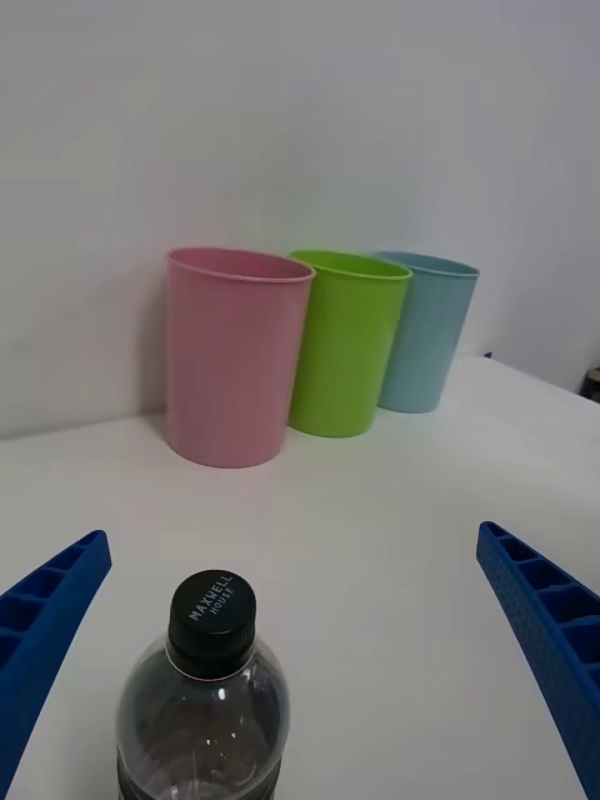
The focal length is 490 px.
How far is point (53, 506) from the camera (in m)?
0.471
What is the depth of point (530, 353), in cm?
123.1
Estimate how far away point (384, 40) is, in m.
0.630
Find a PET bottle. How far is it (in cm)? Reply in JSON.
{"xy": [204, 700], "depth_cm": 17.2}
